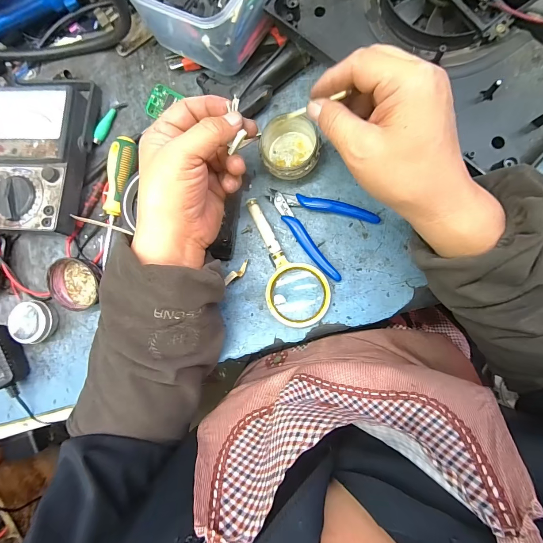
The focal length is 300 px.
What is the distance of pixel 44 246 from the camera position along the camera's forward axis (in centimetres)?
38.5

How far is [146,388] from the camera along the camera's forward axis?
27.4 cm

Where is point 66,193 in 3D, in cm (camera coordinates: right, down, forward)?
(-22.9, -8.7, 33.8)

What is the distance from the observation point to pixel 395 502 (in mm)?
187

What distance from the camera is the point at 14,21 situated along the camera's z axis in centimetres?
35.2

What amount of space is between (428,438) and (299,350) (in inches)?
6.59

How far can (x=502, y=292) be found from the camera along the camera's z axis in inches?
8.99

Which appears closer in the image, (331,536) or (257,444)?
(331,536)

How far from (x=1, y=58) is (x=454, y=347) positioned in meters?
0.688

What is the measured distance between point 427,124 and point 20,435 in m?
0.603

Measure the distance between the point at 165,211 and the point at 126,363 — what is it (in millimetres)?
138

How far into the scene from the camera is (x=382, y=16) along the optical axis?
11.91 inches

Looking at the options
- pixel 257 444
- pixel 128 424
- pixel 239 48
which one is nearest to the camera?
pixel 257 444

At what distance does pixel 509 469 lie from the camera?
18.5 cm

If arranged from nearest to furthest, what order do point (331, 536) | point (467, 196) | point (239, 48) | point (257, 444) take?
point (331, 536) → point (467, 196) → point (257, 444) → point (239, 48)

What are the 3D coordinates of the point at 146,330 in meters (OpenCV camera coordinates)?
(-0.109, 0.051, 0.264)

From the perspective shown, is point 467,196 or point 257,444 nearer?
point 467,196

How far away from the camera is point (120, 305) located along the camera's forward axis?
0.255 m

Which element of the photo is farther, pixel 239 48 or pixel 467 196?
pixel 239 48

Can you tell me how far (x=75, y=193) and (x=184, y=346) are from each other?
0.738 feet

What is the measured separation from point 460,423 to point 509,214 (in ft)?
0.525

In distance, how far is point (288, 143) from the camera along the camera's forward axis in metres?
0.335

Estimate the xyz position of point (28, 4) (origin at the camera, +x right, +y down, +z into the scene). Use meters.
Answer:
(-0.278, -0.306, 0.346)
